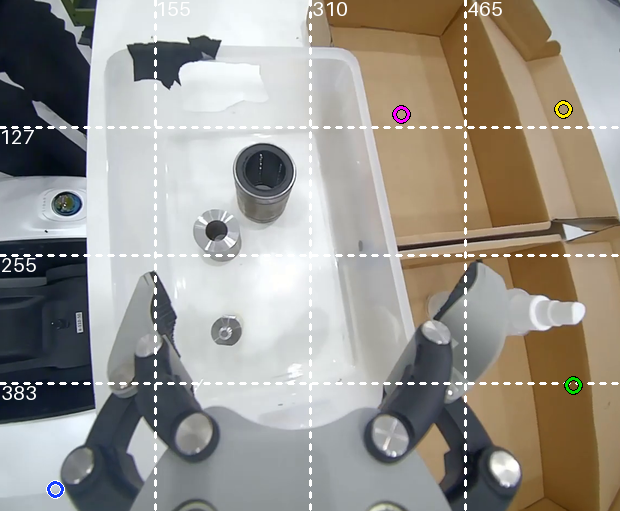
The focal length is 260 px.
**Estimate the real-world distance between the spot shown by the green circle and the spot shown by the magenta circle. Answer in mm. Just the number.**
372

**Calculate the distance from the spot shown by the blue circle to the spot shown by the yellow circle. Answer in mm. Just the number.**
1069

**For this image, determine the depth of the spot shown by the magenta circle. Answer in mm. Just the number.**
329

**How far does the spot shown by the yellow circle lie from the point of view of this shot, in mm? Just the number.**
395

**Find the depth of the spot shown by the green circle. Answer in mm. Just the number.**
264

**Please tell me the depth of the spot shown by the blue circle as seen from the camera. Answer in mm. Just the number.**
384

